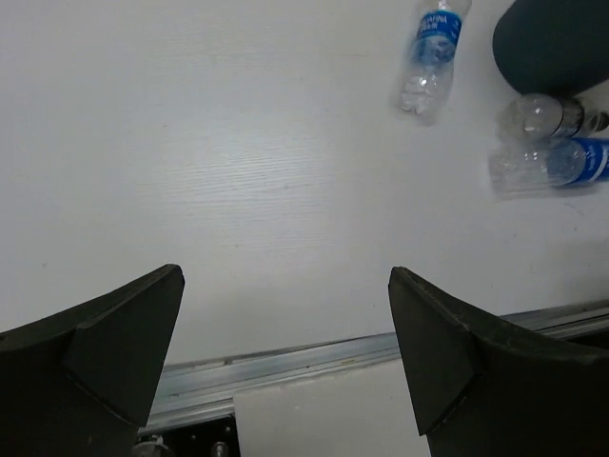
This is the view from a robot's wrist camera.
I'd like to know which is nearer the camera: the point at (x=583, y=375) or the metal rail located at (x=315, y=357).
The point at (x=583, y=375).
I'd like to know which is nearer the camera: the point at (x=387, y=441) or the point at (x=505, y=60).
The point at (x=387, y=441).
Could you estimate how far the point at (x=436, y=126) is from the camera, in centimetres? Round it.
53cm.
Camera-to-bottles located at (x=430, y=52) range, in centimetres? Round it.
50cm.
